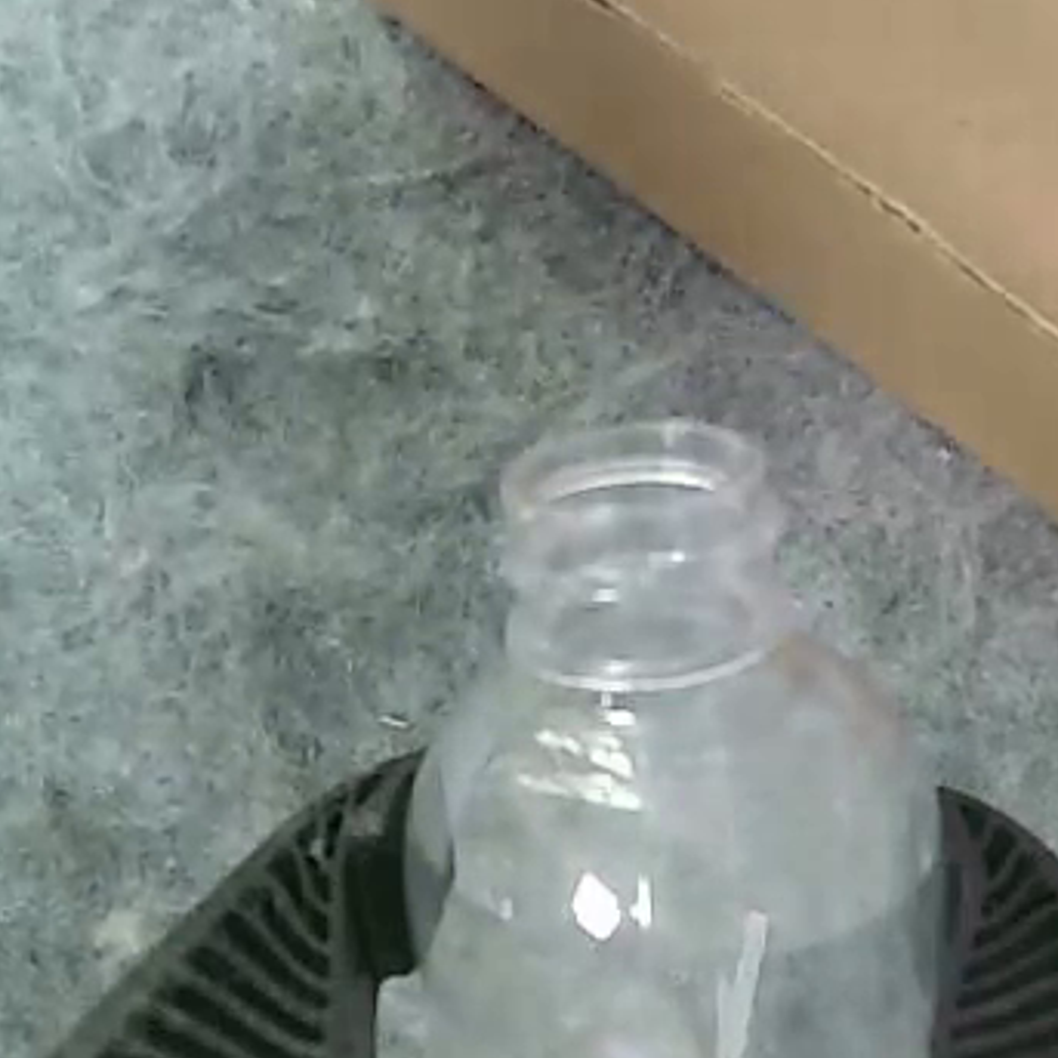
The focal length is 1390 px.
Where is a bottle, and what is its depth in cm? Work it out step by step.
Location: (673, 818)
Endpoints: (408, 876), (936, 876)
Size in the image = 936 − 408 = 528 px
Real size ≈ 4.5 cm
Depth = focal length × real size / size in the image = 1390 × 4.5 / 528 = 11.8 cm
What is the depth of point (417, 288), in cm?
21.5
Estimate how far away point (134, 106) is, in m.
0.220
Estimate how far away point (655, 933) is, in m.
0.112
